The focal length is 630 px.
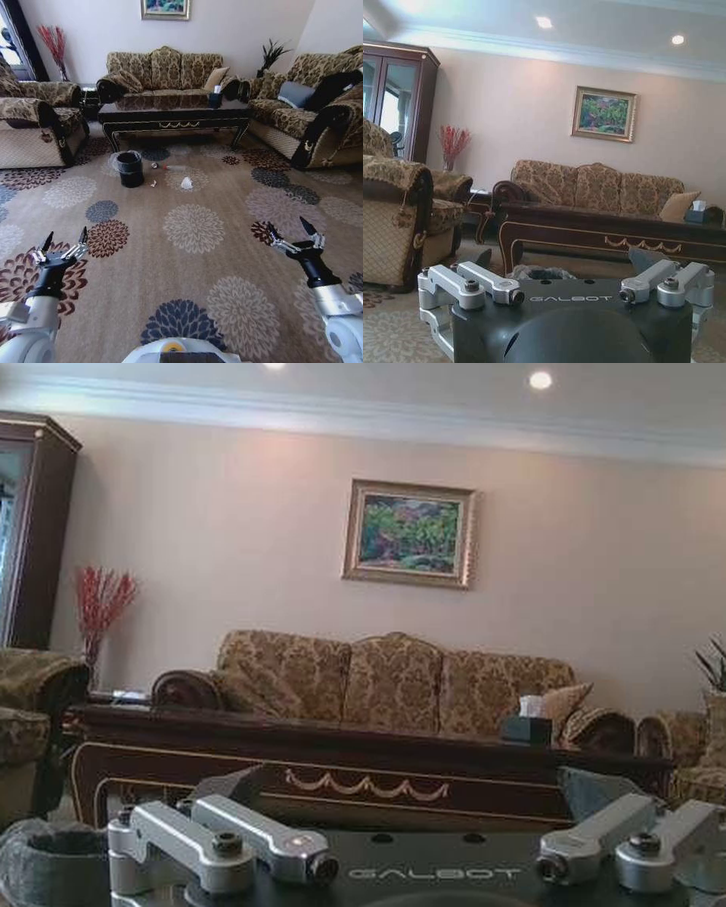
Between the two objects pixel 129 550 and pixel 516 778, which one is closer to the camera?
pixel 516 778

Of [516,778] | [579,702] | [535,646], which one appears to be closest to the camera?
[516,778]

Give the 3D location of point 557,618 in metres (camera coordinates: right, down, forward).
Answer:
(1.202, -0.102, 3.804)

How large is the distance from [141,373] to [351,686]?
2369mm

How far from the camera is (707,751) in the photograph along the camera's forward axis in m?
2.380

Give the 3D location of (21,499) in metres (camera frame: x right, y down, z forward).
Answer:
(-1.943, -0.776, 3.575)

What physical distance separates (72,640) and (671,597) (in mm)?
3719

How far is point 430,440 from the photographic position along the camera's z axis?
13.045 ft

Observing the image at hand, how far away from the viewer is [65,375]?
402.5 centimetres

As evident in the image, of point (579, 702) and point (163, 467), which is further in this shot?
point (163, 467)

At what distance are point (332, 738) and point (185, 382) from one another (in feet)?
10.287

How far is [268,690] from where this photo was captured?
303.9 centimetres

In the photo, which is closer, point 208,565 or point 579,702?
point 579,702

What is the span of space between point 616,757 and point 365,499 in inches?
104.18

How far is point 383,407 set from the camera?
3.962 meters

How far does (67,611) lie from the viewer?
154.31 inches

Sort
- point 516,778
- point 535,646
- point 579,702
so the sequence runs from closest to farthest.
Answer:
point 516,778 → point 579,702 → point 535,646

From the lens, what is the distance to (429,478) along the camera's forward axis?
3944mm

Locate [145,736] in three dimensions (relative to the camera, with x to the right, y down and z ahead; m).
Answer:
(-0.604, 0.282, 1.744)

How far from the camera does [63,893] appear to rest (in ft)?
3.656

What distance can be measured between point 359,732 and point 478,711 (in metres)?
1.847

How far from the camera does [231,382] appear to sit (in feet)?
12.875

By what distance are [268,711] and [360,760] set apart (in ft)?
4.342
